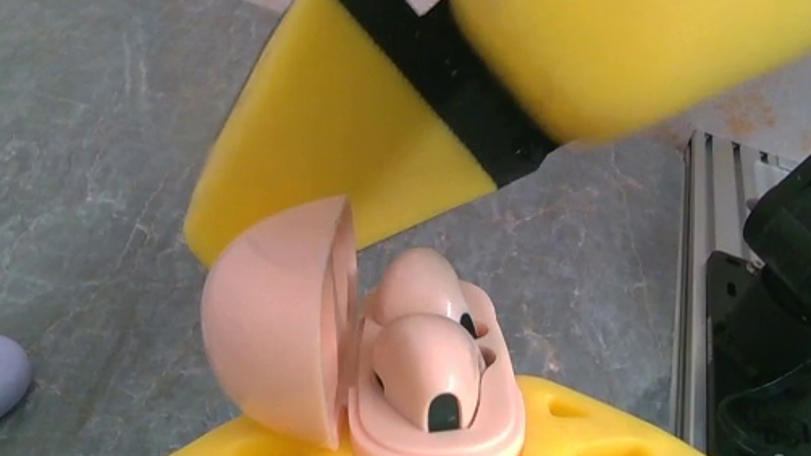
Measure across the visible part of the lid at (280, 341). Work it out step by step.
Actual size ≈ 2.6 cm
Edge pixels: (280, 214), (280, 430)
Size in pixels = 430 - 214 = 216 px
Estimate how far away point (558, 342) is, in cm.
41.4
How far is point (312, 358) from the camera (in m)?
0.062
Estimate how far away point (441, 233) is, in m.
0.478
